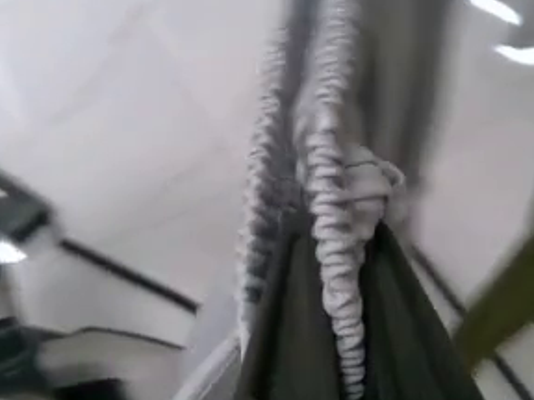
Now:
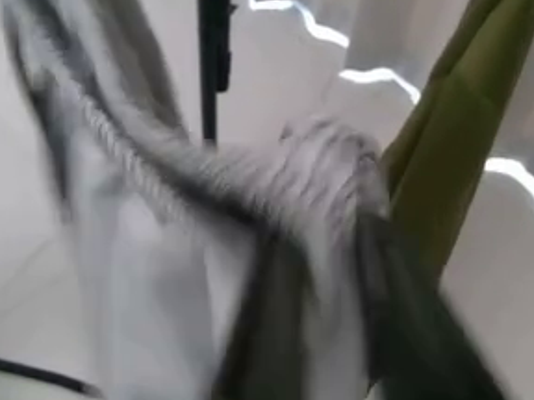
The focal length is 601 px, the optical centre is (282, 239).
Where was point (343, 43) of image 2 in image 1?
[513, 20]
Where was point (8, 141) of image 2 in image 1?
[167, 72]
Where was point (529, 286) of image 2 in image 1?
out of view
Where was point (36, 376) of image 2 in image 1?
[161, 293]
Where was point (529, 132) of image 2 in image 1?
out of view
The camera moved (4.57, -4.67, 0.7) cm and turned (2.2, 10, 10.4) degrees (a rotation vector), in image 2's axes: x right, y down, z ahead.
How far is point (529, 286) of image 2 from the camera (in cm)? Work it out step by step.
Same point in image 1: out of view, so can't triangulate
Estimated depth ≈ 126.3 cm
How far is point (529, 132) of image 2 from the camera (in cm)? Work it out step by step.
Same point in image 1: out of view, so can't triangulate
Estimated depth ≈ 131.4 cm
